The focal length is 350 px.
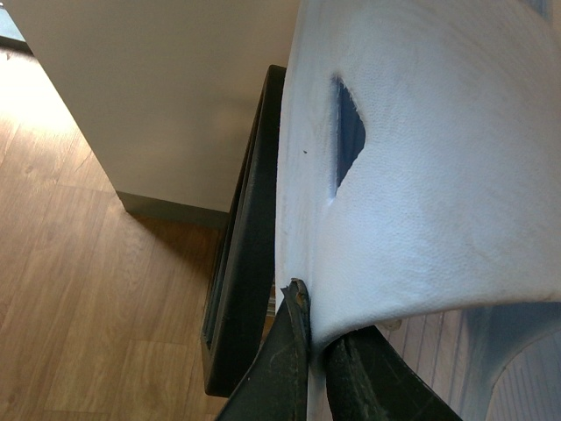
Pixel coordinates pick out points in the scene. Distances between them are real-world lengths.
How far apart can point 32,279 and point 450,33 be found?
0.73 metres

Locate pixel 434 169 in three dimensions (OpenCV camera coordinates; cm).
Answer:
(2.8, -0.8, 6.4)

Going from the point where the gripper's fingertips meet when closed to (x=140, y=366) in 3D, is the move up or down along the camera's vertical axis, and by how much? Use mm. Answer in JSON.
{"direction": "down", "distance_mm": 243}

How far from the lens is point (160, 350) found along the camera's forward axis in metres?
0.62

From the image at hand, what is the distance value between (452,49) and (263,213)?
8.2cm

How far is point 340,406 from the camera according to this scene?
0.07 metres

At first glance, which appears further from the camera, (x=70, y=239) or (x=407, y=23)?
(x=70, y=239)

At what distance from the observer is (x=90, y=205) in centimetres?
67.4

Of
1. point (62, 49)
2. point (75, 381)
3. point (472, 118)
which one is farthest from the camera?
point (75, 381)

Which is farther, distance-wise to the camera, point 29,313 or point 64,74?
point 29,313

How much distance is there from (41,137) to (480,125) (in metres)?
0.83

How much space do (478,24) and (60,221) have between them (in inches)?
29.08

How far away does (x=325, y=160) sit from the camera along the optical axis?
0.09 metres

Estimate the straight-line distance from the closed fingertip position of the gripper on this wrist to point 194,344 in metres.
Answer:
0.60

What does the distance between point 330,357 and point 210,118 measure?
12.40 inches

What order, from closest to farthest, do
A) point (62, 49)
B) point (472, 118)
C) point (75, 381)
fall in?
point (472, 118), point (62, 49), point (75, 381)

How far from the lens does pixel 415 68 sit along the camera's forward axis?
0.07 m

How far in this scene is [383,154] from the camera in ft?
0.23

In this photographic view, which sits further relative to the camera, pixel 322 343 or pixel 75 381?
pixel 75 381

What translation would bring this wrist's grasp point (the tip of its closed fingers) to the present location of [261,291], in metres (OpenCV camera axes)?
(-0.016, 0.007, 0.030)

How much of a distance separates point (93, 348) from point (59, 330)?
6.6 cm

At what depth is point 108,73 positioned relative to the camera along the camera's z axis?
1.014ft

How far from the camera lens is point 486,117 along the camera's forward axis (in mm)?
66

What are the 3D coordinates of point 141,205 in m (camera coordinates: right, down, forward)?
(-0.250, -0.017, 0.628)

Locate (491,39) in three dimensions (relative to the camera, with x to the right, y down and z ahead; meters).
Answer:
(0.044, -0.036, 0.072)

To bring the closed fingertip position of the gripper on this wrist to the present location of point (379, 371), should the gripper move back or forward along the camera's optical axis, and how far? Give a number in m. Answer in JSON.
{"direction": "back", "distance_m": 0.039}

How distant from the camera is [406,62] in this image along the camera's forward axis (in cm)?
7.2
